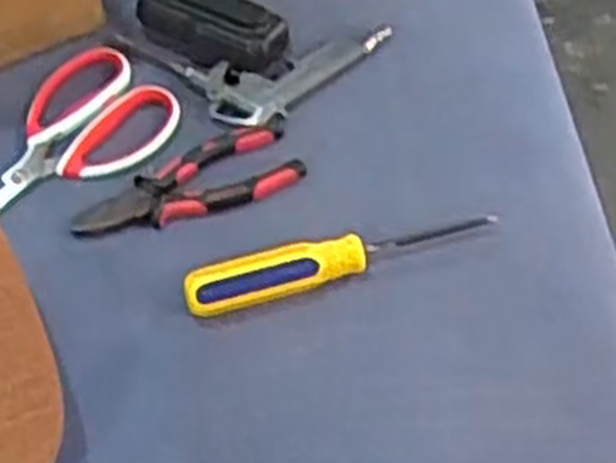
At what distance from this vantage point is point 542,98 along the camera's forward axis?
2.495ft

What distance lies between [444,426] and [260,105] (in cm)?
26.0

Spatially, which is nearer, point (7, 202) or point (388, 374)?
point (388, 374)

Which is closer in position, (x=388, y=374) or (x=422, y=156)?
(x=388, y=374)

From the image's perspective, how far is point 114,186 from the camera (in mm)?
706

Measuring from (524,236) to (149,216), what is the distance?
0.244 m

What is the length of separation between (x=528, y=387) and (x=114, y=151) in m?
0.313

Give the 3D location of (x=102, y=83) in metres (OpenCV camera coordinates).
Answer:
(-0.144, -0.104, 0.745)

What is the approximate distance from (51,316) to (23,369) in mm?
91

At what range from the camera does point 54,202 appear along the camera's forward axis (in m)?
0.705

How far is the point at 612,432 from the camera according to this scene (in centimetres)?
62.7

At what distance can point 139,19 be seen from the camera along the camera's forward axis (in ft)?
2.562

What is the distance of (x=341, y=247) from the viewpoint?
661 millimetres

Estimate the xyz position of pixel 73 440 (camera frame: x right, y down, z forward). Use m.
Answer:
(-0.140, 0.124, 0.614)

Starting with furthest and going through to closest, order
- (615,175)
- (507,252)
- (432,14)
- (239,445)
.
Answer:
(615,175) → (432,14) → (507,252) → (239,445)

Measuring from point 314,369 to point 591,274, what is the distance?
192 millimetres

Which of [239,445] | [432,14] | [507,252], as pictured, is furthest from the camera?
[432,14]

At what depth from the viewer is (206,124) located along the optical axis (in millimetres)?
741

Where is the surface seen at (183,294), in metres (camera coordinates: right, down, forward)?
(-0.078, 0.040, 0.661)

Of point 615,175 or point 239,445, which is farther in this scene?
point 615,175

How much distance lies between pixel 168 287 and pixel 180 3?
221 millimetres

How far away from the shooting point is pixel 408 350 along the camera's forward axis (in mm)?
643

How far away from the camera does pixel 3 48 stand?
30.11 inches
